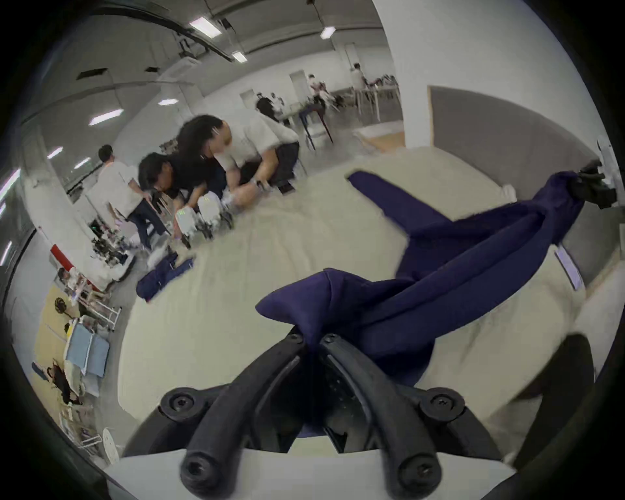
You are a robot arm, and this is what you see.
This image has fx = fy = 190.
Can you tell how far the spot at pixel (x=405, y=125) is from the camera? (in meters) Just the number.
1.166
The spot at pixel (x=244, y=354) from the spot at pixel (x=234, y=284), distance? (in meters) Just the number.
0.239
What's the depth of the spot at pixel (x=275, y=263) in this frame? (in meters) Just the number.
0.572
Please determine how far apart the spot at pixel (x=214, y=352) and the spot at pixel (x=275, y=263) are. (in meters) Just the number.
0.328
